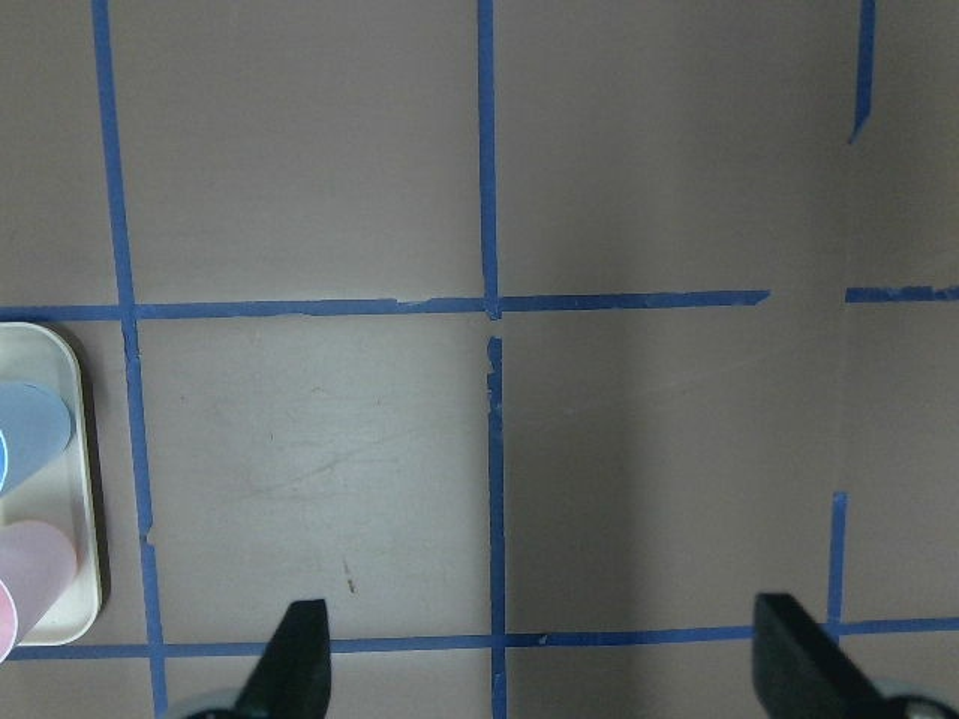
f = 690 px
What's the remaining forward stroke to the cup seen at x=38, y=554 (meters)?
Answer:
About 0.270 m.
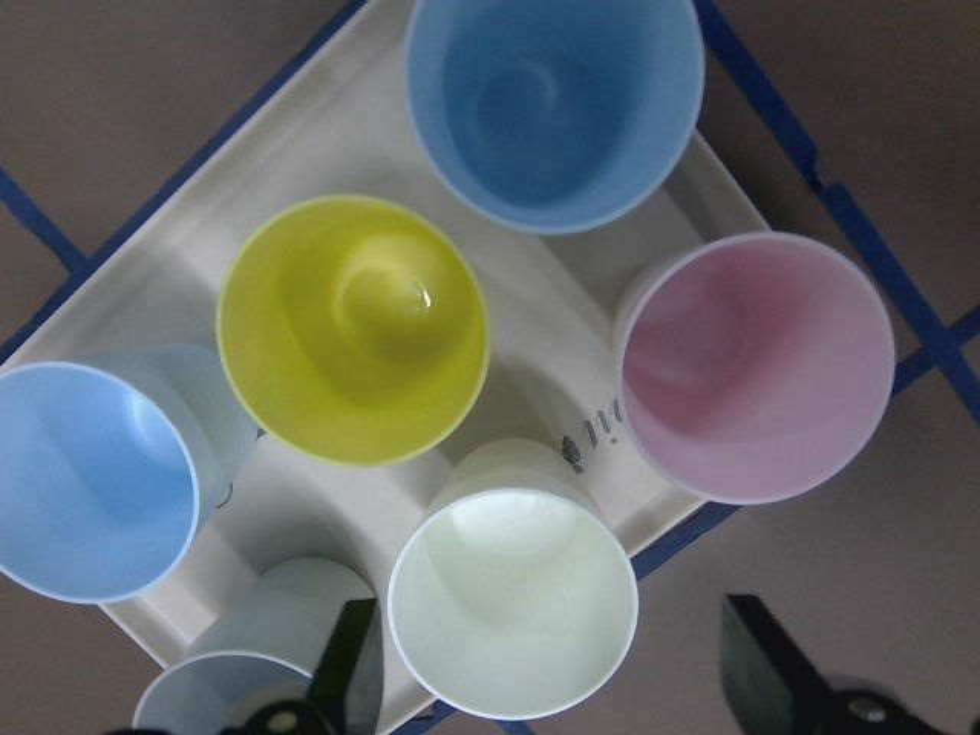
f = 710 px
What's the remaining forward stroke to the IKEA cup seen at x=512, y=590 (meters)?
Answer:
About 0.125 m.
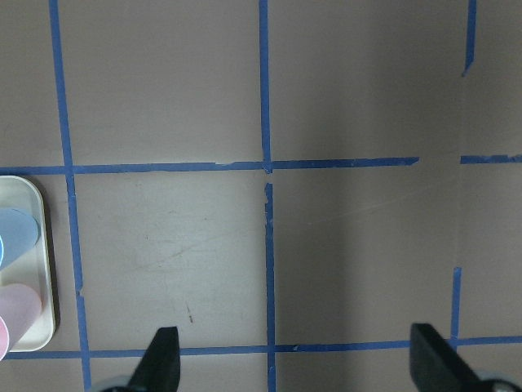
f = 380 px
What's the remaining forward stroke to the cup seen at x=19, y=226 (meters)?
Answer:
About 0.271 m.
